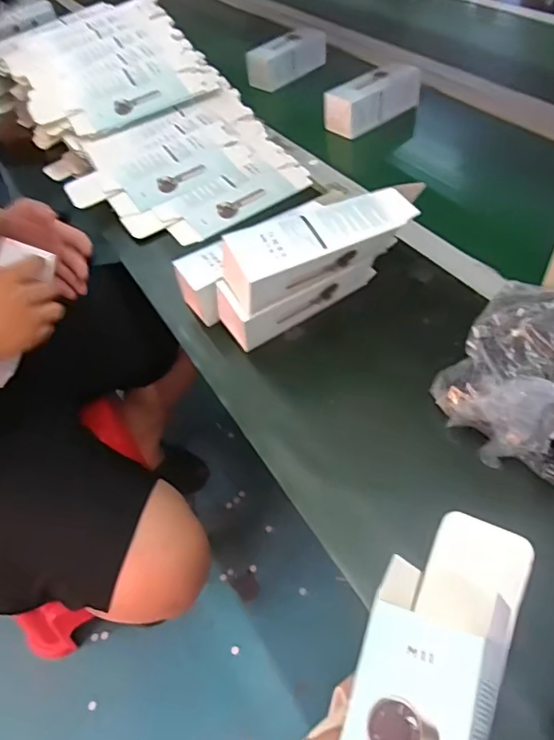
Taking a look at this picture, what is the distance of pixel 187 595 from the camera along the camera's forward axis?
66.2cm

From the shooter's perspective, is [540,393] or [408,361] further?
[408,361]

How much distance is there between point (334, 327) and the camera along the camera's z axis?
22.96 inches

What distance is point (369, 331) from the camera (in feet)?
1.889

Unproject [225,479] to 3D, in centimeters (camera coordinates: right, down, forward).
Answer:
(-12.7, 27.0, 130.0)

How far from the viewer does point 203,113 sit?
0.862m

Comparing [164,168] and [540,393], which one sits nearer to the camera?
[540,393]

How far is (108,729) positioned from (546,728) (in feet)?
3.153

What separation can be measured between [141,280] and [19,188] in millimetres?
2239

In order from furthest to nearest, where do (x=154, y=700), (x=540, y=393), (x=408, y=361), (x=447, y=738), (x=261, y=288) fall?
(x=154, y=700) > (x=408, y=361) > (x=261, y=288) > (x=540, y=393) > (x=447, y=738)

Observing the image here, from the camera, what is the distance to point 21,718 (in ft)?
3.425

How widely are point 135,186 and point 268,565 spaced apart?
80.9cm

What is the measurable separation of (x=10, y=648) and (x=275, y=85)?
1.282 metres

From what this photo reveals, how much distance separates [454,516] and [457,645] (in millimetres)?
84

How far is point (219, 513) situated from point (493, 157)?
38.22 inches

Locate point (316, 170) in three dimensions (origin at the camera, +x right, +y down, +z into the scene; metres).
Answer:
(0.060, -0.301, 0.797)

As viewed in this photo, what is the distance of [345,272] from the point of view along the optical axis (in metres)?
0.553

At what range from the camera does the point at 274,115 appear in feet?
3.485

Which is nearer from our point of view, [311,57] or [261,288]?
[261,288]

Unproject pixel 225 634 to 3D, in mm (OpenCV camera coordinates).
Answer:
(-105, 542, 1081)

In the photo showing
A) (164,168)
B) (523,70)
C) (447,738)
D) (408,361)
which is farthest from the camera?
(523,70)

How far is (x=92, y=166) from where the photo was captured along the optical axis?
0.816 m

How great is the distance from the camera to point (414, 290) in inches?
23.78
